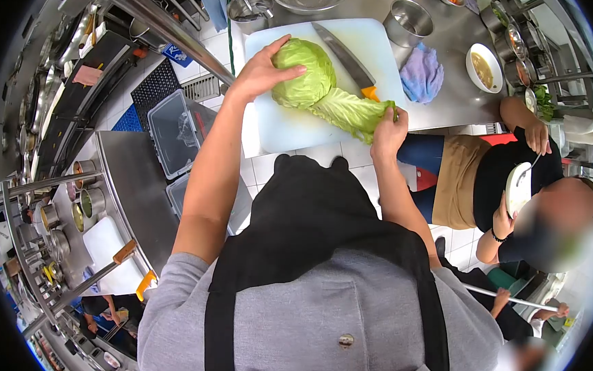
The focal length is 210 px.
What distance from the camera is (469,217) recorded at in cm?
69.2

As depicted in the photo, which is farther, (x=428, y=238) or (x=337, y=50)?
(x=337, y=50)

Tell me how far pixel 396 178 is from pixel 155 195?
928 millimetres

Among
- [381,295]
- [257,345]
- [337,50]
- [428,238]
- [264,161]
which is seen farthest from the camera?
[264,161]

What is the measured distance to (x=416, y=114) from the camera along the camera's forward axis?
49.9cm

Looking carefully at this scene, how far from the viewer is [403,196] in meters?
0.36

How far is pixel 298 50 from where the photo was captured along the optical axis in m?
0.33

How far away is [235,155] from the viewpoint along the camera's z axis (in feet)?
1.13

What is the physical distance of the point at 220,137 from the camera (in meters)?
0.33

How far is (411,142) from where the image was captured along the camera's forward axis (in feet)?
2.37

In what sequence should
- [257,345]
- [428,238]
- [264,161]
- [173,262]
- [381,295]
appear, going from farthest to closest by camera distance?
1. [264,161]
2. [428,238]
3. [173,262]
4. [381,295]
5. [257,345]

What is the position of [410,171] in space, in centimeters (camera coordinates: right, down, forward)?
(85.2, -9.8, 140.6)

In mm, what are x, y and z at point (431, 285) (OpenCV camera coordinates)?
(141, 108, 171)

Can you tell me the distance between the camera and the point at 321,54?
0.35 metres

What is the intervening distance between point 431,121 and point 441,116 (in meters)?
0.05

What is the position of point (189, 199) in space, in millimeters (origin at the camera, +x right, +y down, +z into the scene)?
(-169, 24, 301)

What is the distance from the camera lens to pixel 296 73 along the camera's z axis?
334 mm

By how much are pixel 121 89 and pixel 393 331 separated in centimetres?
239.3

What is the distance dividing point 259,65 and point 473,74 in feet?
2.07

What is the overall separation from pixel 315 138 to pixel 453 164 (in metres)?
0.61

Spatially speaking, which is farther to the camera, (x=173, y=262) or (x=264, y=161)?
(x=264, y=161)

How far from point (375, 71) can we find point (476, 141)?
1.930ft

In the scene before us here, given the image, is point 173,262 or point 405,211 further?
point 405,211
